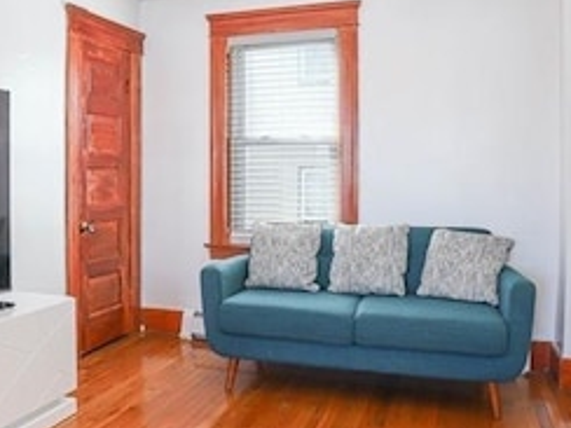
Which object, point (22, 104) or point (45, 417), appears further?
point (22, 104)

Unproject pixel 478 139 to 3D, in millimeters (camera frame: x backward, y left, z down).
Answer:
(-4403, -1217, -494)

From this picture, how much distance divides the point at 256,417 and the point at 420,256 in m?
1.47

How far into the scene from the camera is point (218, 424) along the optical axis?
319 cm

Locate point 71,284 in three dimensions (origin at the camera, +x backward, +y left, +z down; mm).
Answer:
(-4040, 1388, 447)

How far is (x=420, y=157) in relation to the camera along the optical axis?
4.48 m

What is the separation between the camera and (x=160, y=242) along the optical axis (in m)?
4.92

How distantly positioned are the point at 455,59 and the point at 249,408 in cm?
259

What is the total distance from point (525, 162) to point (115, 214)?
2.76 metres

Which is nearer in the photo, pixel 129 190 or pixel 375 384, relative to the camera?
pixel 375 384

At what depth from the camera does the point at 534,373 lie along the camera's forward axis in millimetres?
4346

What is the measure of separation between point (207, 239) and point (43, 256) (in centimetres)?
137

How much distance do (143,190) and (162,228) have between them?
327 millimetres

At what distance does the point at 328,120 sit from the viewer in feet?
15.2

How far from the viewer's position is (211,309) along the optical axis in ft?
12.1

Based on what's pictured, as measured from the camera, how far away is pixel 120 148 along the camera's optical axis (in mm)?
4636

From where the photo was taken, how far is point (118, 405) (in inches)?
132

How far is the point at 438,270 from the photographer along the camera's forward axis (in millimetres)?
3890

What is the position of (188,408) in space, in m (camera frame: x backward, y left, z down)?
(-3.38, 0.52, 1.01)

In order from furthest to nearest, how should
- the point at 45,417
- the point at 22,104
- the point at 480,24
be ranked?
the point at 480,24 → the point at 22,104 → the point at 45,417

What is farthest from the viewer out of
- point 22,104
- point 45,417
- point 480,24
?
point 480,24

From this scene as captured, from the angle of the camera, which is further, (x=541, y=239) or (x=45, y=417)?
(x=541, y=239)

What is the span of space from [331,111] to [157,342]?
81.5 inches
